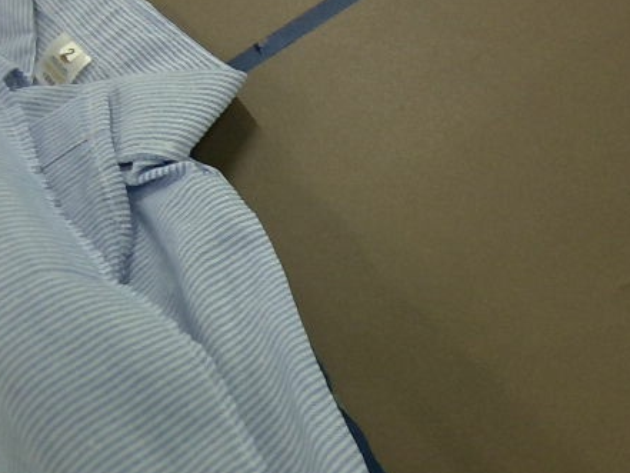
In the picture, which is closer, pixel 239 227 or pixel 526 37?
pixel 239 227

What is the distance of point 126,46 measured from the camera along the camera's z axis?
296 mm

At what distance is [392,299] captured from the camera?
23.3cm

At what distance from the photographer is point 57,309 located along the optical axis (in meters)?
0.186

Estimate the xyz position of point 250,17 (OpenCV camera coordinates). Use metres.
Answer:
(-0.028, -0.095, 0.292)

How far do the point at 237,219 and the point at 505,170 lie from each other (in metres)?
0.098

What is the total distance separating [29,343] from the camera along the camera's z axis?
180 millimetres

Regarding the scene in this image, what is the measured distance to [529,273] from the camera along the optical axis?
0.745ft

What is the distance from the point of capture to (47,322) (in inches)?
7.20

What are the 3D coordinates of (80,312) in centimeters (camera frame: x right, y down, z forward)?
(-6.6, 2.1, 18.5)

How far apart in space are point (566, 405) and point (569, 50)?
0.133m

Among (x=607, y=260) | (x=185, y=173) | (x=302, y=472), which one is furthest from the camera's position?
(x=185, y=173)

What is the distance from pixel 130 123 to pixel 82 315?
10.4 centimetres

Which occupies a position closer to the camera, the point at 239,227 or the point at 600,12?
the point at 239,227

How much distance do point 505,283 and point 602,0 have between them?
0.398 feet

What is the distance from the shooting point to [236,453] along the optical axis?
6.61 inches

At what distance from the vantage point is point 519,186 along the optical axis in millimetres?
239

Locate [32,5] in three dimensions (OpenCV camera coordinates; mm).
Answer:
(-136, -111, 320)

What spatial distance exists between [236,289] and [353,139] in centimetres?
7.9

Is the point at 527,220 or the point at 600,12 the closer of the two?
the point at 527,220

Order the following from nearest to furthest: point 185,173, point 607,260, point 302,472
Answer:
point 302,472, point 607,260, point 185,173

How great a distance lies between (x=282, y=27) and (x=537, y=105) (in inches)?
4.37

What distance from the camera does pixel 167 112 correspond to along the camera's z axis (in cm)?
26.5
